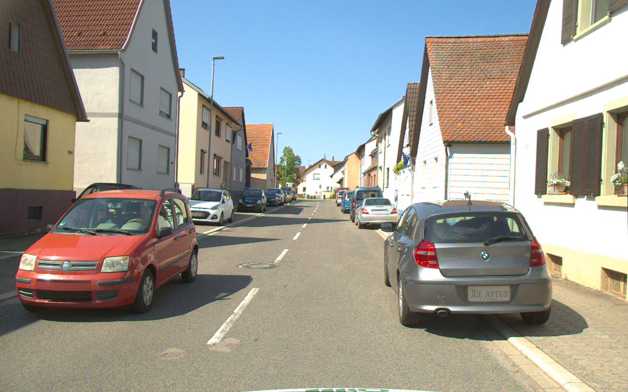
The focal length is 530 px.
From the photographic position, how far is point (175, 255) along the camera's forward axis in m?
7.85

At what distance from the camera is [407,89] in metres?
30.4

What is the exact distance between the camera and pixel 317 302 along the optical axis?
7633 millimetres

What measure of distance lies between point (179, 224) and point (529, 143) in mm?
7664

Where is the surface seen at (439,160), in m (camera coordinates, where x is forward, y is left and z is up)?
(21.05, -4.80, 1.21)

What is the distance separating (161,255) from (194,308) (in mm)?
845

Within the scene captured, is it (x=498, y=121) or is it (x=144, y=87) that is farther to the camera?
(x=144, y=87)

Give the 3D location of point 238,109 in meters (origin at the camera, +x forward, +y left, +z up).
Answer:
(50.74, 7.78, 7.61)

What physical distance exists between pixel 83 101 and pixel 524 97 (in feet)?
56.2

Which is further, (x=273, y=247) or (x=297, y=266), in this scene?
(x=273, y=247)

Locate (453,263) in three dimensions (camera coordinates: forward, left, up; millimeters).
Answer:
(5701, -1449, -724)

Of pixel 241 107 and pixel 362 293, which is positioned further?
pixel 241 107

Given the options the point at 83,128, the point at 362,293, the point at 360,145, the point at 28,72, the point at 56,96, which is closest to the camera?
the point at 362,293

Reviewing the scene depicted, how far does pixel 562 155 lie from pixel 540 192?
32.7 inches

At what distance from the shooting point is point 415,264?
5823mm

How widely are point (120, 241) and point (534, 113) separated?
28.9 feet

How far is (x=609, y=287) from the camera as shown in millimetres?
8317

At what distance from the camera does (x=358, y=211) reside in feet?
74.0

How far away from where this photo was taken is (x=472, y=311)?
5.56 m

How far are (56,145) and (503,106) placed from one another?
1547 centimetres

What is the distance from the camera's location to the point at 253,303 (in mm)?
7517

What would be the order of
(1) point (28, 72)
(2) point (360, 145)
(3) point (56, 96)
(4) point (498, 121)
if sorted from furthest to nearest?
(2) point (360, 145) → (4) point (498, 121) → (3) point (56, 96) → (1) point (28, 72)

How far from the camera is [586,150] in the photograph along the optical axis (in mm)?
9004
